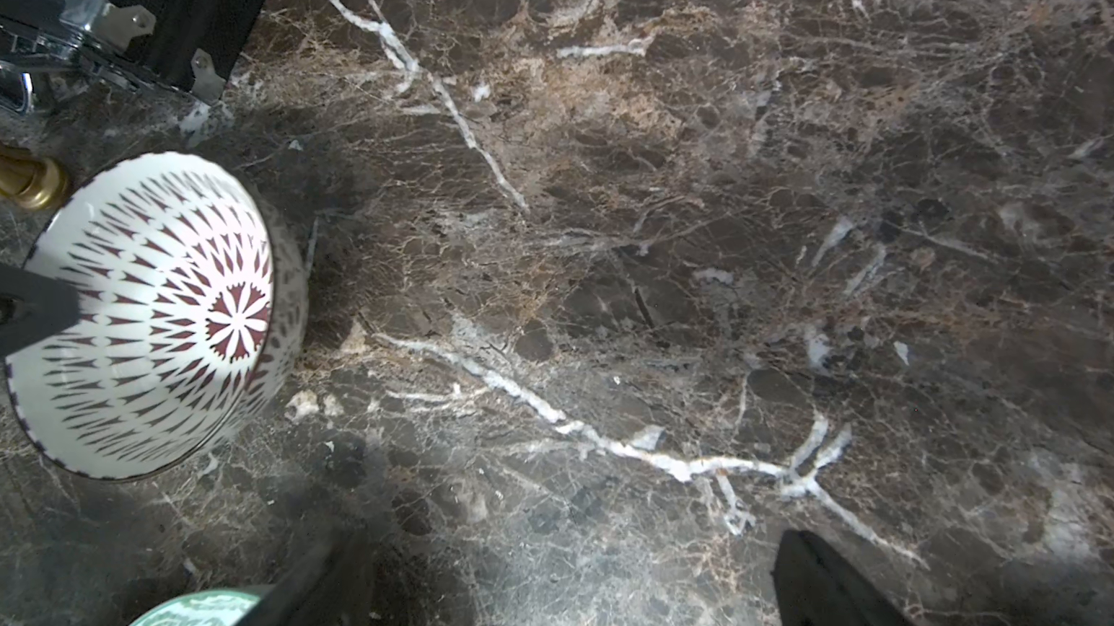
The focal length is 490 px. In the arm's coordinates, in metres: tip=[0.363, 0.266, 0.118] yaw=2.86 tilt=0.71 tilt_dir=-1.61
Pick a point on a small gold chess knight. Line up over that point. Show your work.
Small gold chess knight: pixel (22, 178)
Spot straight below the gripper: (619, 467)
Error right in the image ≈ -0.297 m
Error up in the image ≈ 0.123 m
Image right, in the arm's axes = (cos(yaw), sin(yaw)) = (cos(2.86), sin(2.86)) = (-0.961, 0.278)
Image up, in the arm's axes = (-sin(yaw), cos(yaw)) = (-0.278, -0.961)
Move = error right × image right + error up × image up = -0.297 × (-0.961, 0.278) + 0.123 × (-0.278, -0.961) = (0.251, -0.201) m
New position = tip + move = (0.363, 0.266) + (0.251, -0.201) = (0.614, 0.065) m
Distance to move = √(0.251² + (-0.201)²) = 0.322 m
Lined up before the move (within 0.02 m)? 0.322 ≥ 0.02, so no
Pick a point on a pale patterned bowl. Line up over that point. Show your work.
Pale patterned bowl: pixel (180, 262)
Spot straight below the gripper: (619, 467)
Error right in the image ≈ -0.191 m
Error up in the image ≈ 0.078 m
Image right, in the arm's axes = (cos(yaw), sin(yaw)) = (cos(2.86), sin(2.86)) = (-0.961, 0.278)
Image up, in the arm's axes = (-sin(yaw), cos(yaw)) = (-0.278, -0.961)
Move = error right × image right + error up × image up = -0.191 × (-0.961, 0.278) + 0.078 × (-0.278, -0.961) = (0.162, -0.128) m
New position = tip + move = (0.363, 0.266) + (0.162, -0.128) = (0.525, 0.138) m
Distance to move = √(0.162² + (-0.128)²) = 0.206 m
Lined up before the move (within 0.02 m)? 0.206 ≥ 0.02, so no
